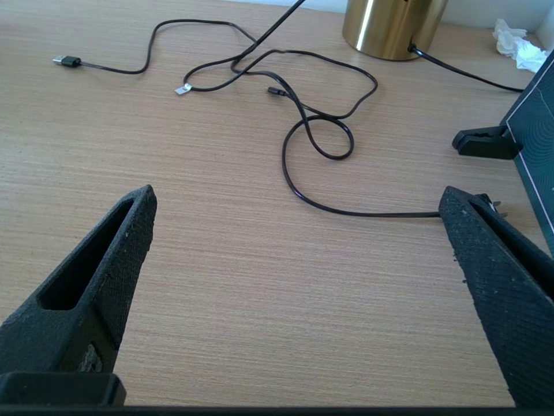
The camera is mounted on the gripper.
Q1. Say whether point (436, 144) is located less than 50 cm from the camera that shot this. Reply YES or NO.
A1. YES

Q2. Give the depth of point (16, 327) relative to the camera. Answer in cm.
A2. 6.7 cm

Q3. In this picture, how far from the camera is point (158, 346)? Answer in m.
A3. 0.251 m

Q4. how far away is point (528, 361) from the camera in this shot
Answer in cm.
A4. 7.9 cm

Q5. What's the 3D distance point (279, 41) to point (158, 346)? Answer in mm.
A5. 397 mm

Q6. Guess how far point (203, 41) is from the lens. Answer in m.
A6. 0.472 m

